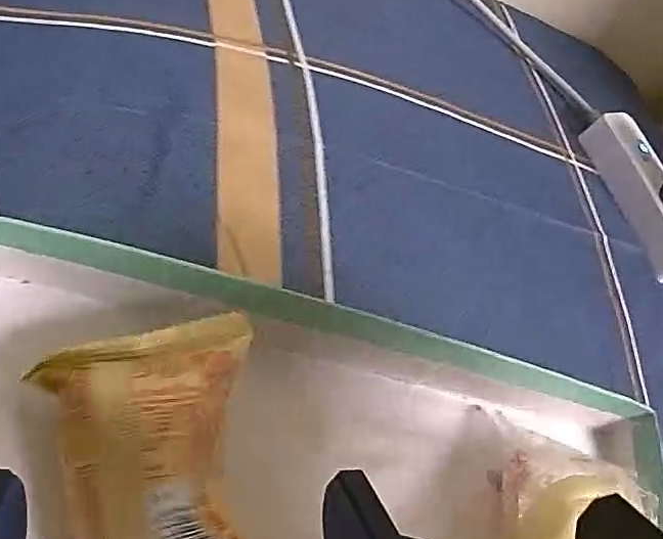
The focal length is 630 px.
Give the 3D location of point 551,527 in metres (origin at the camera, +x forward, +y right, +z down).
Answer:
(0.194, 0.080, 0.084)

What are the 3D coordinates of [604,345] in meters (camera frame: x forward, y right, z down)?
(0.317, 0.150, 0.037)

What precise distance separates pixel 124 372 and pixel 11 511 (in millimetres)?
61

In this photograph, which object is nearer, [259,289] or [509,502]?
[259,289]

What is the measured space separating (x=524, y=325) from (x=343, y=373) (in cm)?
11.0

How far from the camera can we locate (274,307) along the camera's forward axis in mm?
201

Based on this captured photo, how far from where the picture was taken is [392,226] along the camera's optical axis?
277 millimetres

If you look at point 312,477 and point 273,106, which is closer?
point 312,477

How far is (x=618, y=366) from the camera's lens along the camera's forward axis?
1.037 feet

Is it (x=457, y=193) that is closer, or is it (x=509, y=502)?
(x=509, y=502)

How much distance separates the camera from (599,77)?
50.6cm

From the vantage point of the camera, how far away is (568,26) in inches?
20.20

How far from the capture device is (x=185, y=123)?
0.827ft

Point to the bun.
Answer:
(568, 521)

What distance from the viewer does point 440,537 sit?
8.45 inches

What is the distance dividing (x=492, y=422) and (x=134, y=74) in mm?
211

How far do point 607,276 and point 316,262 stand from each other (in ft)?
0.66

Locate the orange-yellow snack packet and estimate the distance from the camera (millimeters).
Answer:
(164, 500), 135 millimeters

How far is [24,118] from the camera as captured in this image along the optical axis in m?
0.22
